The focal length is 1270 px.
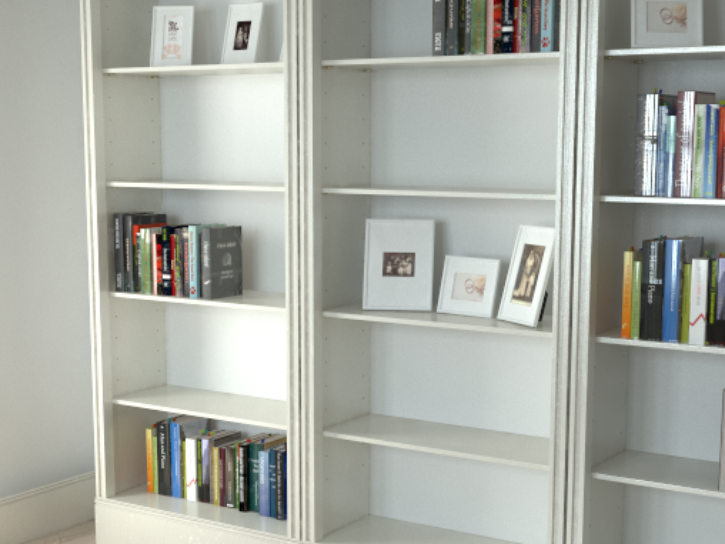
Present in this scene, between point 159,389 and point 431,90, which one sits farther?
point 159,389

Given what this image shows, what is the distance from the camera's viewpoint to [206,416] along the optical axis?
178 inches

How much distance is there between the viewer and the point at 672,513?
12.9 ft

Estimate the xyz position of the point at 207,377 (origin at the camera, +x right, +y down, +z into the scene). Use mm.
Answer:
(-607, 415, 4950)

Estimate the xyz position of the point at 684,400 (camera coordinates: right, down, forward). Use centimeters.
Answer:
(99, 40, 389)

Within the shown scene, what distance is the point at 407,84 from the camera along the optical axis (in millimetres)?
4338

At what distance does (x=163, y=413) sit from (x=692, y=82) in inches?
96.8

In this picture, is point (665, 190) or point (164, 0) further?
point (164, 0)

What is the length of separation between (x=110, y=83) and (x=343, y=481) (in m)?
1.70

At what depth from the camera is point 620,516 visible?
400cm

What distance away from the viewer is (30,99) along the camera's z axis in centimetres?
493

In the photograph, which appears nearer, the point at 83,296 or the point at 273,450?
the point at 273,450

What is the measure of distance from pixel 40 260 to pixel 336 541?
1.70m

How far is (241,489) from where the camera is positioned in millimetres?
4595

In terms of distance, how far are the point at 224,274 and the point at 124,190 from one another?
56cm

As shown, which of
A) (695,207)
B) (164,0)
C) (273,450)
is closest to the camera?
(695,207)

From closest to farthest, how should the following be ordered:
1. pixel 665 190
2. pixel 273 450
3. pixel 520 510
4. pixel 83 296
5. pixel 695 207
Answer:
pixel 665 190 < pixel 695 207 < pixel 520 510 < pixel 273 450 < pixel 83 296

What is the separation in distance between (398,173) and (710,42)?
115cm

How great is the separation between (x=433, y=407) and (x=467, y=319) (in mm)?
488

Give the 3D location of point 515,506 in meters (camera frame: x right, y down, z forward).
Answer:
(0.52, 0.79, 4.24)

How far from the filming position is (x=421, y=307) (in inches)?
165

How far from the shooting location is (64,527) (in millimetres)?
5056

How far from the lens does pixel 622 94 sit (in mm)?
3788
